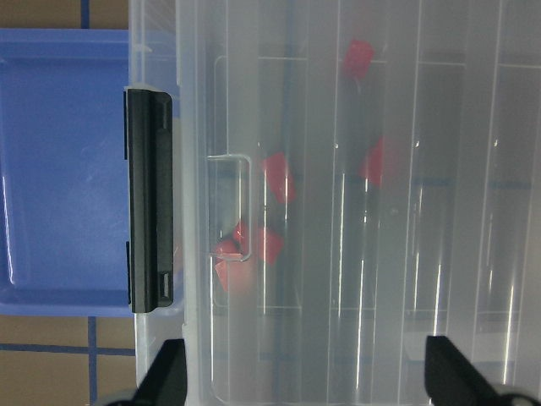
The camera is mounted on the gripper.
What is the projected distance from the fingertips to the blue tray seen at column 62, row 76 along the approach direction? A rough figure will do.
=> roughly 32 centimetres
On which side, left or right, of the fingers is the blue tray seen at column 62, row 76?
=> left
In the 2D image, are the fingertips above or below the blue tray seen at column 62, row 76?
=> below
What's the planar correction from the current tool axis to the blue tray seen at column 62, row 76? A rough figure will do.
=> left 26 centimetres / up 17 centimetres
